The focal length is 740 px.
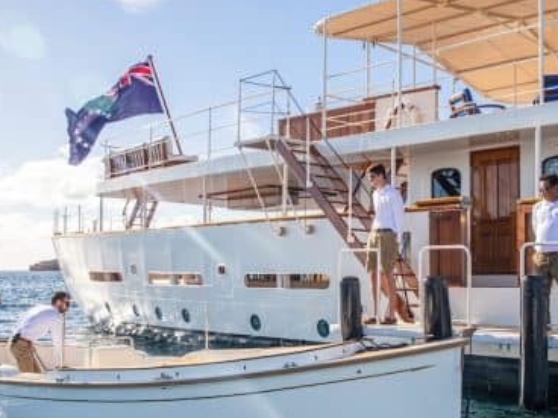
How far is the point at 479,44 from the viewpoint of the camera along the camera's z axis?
15.3m

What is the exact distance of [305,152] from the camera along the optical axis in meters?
13.5

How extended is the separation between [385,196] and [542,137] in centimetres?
311

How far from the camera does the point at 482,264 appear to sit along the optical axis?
38.3ft

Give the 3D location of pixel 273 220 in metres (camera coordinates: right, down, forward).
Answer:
(-0.09, 0.21, 13.62)

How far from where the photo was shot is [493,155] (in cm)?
1177

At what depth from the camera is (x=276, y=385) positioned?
728 centimetres

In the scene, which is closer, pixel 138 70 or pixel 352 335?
pixel 352 335

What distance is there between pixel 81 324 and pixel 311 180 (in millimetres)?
13967

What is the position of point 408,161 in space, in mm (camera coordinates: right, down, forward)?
(2271, -836, 12833)

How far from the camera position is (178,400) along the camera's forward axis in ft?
25.4

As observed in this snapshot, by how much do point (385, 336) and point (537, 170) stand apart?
10.4 feet

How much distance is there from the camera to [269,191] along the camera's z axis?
707 inches

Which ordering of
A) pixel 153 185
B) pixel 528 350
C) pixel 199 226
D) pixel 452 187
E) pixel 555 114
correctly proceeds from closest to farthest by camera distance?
1. pixel 528 350
2. pixel 555 114
3. pixel 452 187
4. pixel 199 226
5. pixel 153 185

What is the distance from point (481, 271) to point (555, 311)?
2015 mm

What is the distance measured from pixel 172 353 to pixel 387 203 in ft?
26.0

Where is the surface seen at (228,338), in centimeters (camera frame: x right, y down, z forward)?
(-101, 260, 1489)

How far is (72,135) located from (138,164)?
9.41ft

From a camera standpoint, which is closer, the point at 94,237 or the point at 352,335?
the point at 352,335

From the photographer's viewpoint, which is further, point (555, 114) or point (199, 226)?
point (199, 226)

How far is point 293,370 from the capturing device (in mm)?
7170

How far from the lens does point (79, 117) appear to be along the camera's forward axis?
2087cm

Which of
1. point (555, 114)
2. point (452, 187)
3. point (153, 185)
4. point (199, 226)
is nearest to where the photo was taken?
point (555, 114)
